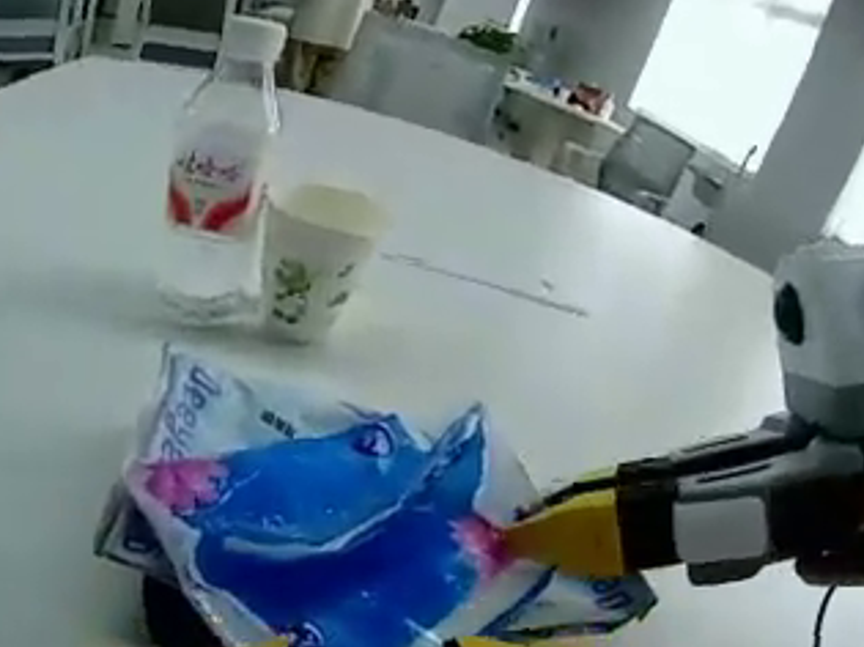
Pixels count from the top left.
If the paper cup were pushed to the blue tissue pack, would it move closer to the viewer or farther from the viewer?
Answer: closer
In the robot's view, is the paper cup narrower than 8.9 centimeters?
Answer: yep
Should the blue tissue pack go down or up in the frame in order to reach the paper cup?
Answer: up
